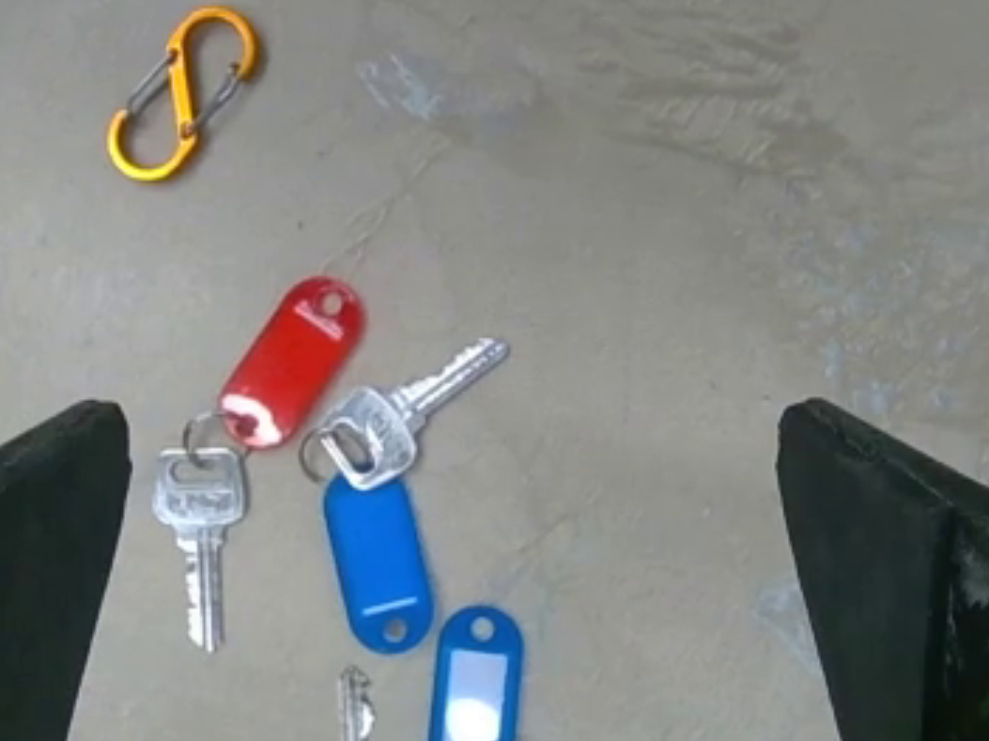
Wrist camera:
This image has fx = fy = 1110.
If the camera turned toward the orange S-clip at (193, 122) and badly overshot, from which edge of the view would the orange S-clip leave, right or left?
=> right
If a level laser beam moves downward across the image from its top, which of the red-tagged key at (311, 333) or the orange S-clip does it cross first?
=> the orange S-clip
